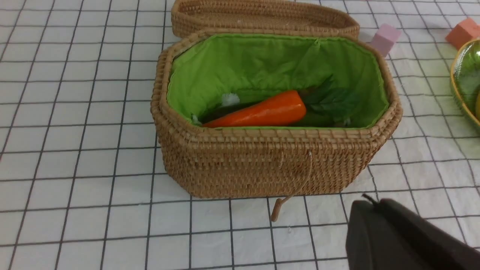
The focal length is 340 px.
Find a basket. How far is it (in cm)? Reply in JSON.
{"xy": [232, 14], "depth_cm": 58.2}
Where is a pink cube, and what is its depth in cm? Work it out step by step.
Position in the image: (387, 35)
Edges: (375, 33), (393, 45)
Size in pixels = √((393 − 375)² + (45 − 33)²) = 22 px
Physical size ≈ 3.5 cm
Depth = focal length × physical size ÷ size in pixels = 340 × 3.5 ÷ 22 = 54.1 cm
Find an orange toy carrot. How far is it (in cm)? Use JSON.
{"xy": [280, 110], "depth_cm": 40.5}
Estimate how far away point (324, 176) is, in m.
0.388
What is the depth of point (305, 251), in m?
0.399
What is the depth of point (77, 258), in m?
0.379
